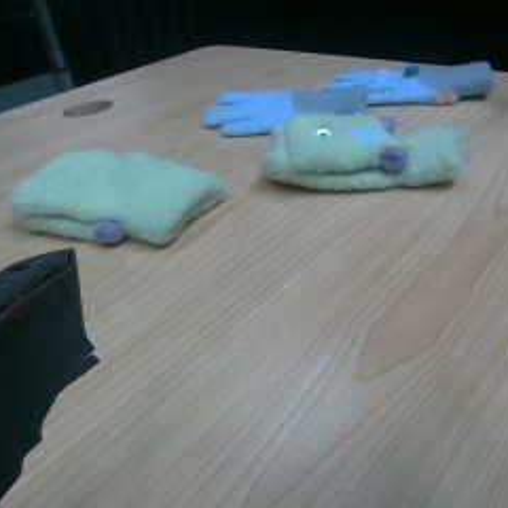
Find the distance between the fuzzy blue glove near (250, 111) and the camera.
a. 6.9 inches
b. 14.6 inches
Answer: b.
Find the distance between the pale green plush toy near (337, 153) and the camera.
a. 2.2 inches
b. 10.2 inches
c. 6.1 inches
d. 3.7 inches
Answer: b.
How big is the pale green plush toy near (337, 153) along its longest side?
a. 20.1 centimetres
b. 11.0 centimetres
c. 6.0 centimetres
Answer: b.
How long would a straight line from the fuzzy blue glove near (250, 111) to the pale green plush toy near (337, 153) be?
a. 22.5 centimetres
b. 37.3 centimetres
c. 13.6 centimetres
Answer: c.
